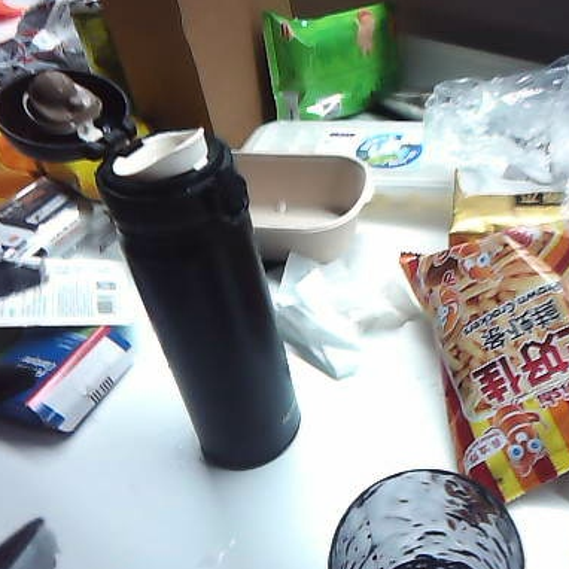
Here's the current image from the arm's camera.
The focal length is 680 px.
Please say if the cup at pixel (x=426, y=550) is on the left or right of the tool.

Right.

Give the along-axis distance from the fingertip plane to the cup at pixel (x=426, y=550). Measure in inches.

5.6 in.

